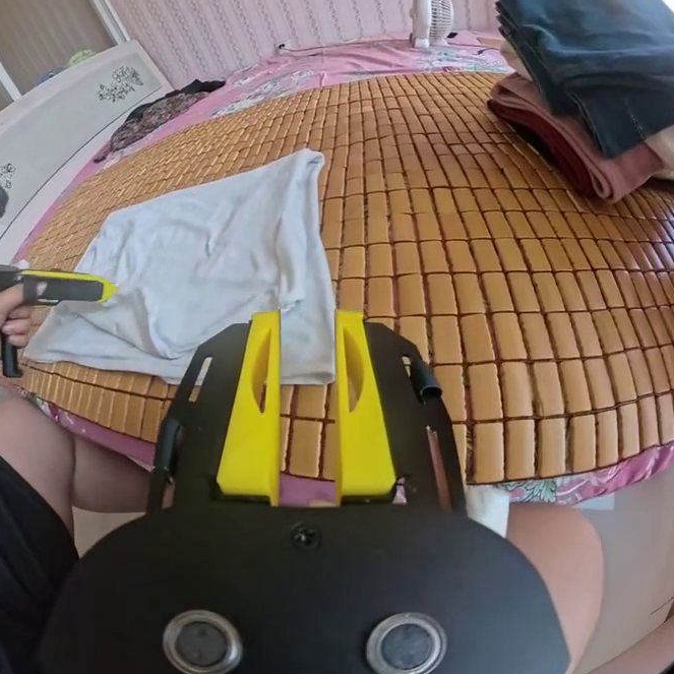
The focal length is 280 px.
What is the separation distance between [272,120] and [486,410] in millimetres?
628

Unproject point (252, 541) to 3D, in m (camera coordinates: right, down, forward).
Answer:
(-0.015, 0.039, 0.045)

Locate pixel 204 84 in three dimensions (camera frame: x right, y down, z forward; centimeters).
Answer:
(-60.3, -119.0, 91.8)

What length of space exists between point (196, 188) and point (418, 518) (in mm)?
491

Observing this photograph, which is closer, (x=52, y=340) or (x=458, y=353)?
(x=458, y=353)

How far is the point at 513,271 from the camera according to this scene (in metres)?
0.21

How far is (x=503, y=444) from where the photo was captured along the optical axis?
0.15 metres

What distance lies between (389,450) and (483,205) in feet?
0.89

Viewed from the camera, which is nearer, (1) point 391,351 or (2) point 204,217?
(1) point 391,351

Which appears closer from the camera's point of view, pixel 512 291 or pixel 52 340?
pixel 512 291

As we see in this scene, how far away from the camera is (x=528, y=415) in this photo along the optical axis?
0.16 meters

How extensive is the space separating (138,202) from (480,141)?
0.60 metres

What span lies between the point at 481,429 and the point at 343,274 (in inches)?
6.22

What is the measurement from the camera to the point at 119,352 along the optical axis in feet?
0.79

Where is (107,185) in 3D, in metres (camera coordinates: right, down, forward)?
(-0.658, -0.429, 0.574)

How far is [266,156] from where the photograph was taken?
40.0 centimetres

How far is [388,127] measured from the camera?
1.169 ft

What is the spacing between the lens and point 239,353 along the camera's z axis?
0.298ft

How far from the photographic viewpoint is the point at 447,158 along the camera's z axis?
0.959ft

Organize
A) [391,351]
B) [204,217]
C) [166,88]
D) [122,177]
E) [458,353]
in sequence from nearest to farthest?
[391,351]
[458,353]
[204,217]
[122,177]
[166,88]

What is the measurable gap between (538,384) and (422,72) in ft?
2.46

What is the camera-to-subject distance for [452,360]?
18.5 cm

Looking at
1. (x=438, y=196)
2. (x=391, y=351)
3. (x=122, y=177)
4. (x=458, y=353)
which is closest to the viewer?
(x=391, y=351)
